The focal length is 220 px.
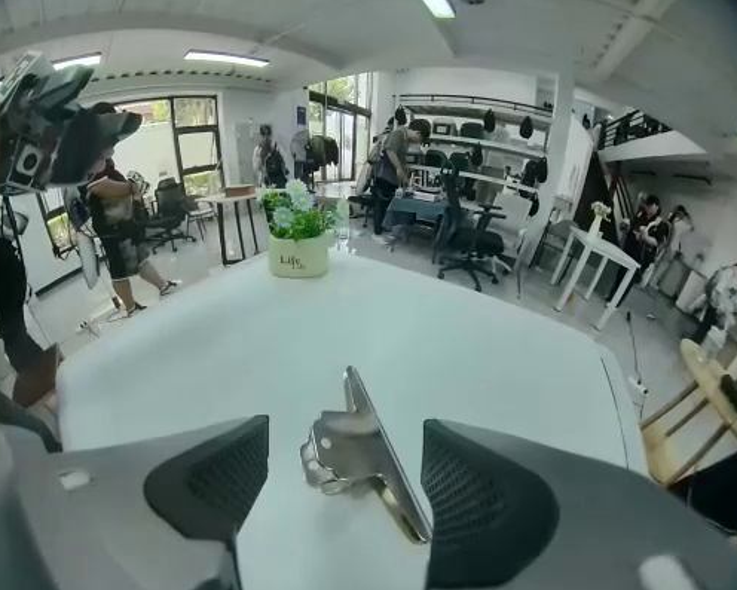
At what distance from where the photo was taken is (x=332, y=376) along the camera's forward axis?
244mm

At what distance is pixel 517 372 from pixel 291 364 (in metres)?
0.300

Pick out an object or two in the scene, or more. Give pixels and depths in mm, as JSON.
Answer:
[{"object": "clip", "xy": [357, 451], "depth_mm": 148}]

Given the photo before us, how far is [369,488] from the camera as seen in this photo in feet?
0.489

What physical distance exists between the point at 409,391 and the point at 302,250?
29.9cm

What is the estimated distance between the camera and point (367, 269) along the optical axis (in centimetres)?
48.0

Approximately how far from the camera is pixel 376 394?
0.231m

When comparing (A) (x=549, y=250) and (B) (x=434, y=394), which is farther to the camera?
(A) (x=549, y=250)

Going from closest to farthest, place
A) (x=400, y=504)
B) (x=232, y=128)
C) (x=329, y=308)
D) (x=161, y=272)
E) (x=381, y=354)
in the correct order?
1. (x=400, y=504)
2. (x=381, y=354)
3. (x=329, y=308)
4. (x=161, y=272)
5. (x=232, y=128)

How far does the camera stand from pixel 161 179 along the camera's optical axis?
9.111 ft

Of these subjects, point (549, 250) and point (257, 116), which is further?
point (257, 116)

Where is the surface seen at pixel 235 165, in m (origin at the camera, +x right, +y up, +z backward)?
(-2.689, 2.765, -3.918)

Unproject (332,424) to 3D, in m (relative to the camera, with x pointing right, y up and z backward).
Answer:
(-0.027, -0.101, -0.158)

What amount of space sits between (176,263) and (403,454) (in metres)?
3.313

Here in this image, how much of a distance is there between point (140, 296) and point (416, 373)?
2.778 meters

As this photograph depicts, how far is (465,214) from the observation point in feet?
8.746

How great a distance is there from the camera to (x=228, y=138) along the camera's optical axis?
3.667m

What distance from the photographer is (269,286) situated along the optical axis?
394mm
